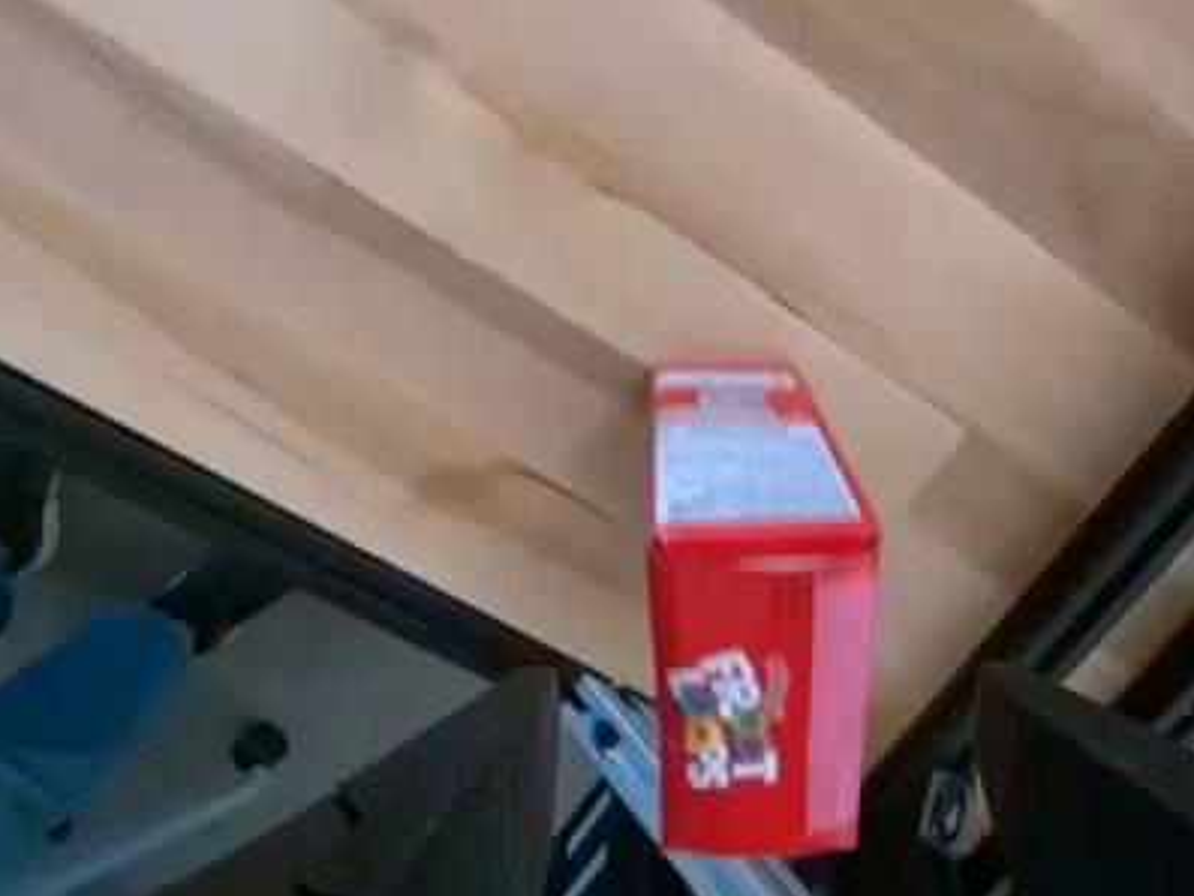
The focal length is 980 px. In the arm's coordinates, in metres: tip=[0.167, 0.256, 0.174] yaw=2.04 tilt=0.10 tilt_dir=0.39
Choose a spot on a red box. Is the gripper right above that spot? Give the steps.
Red box: at (765, 548)
Where the gripper would land: (729, 309)
Gap right in the image ≈ 0.003 m
Gap up in the image ≈ -0.015 m
Image right, in the arm's axes = (cos(yaw), sin(yaw)) = (cos(2.04), sin(2.04)) = (-0.452, 0.892)
Image up, in the arm's axes = (-sin(yaw), cos(yaw)) = (-0.892, -0.452)
Move = gap right · image right + gap up · image up = 0.003 · (-0.452, 0.892) + (-0.015) · (-0.892, -0.452) = (0.012, 0.009) m
New position = tip + move = (0.167, 0.256) + (0.012, 0.009) = (0.179, 0.265) m
Distance to move = √(0.012² + 0.009²) = 0.015 m
Lined up (within 0.02 m)? 0.015 < 0.02, so yes
